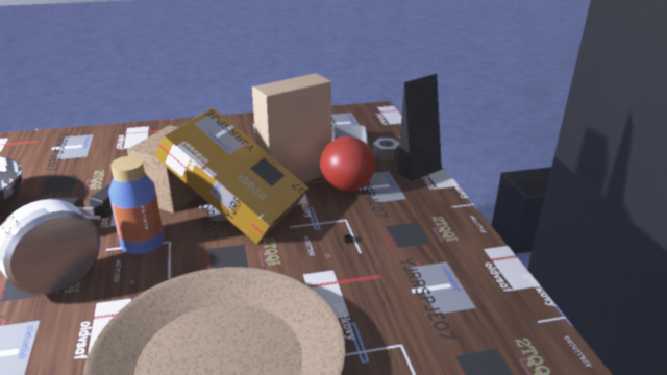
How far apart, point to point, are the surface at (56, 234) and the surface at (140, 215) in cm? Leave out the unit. 8.1
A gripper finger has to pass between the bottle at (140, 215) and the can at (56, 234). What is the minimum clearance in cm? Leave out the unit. 2.6
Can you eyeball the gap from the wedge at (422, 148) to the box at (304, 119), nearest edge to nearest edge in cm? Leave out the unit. 8.7
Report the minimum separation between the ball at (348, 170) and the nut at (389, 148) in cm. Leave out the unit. 5.4
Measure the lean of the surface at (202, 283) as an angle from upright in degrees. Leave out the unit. 65
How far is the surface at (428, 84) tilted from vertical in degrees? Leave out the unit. 12
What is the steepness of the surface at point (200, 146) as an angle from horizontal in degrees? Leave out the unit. 31
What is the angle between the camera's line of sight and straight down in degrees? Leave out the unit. 59
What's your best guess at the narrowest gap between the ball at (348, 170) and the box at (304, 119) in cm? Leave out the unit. 0.5
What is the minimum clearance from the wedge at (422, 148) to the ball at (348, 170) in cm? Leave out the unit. 4.3
